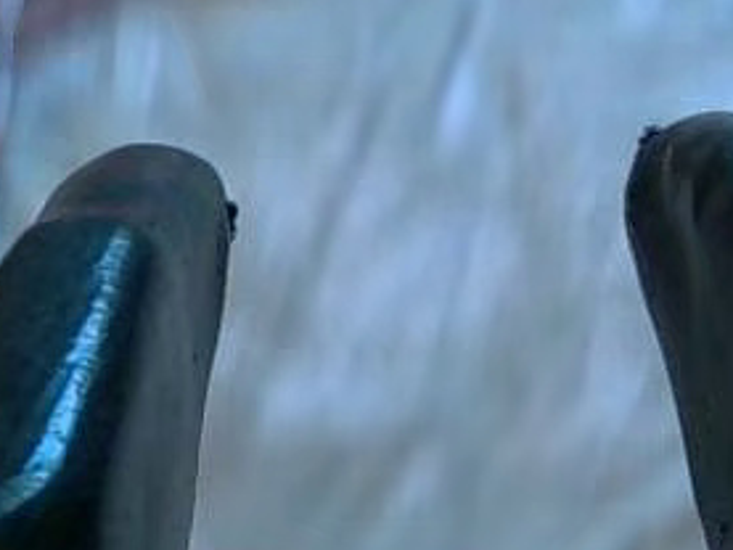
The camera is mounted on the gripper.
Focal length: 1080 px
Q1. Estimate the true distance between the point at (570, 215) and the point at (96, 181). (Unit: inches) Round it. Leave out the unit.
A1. 15

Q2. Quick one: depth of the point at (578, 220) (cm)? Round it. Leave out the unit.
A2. 43

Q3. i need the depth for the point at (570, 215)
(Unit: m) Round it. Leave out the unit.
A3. 0.44

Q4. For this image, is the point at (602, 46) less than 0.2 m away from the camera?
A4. nope

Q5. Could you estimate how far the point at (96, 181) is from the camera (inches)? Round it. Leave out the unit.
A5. 3

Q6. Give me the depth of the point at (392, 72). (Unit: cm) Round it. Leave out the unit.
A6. 49

